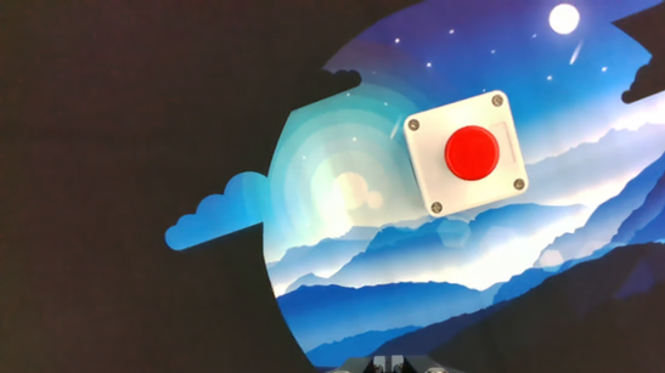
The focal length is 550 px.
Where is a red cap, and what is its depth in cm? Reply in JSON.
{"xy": [472, 153], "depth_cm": 33.9}
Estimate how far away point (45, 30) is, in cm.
42.1
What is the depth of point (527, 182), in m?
0.366
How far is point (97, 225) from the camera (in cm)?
43.4
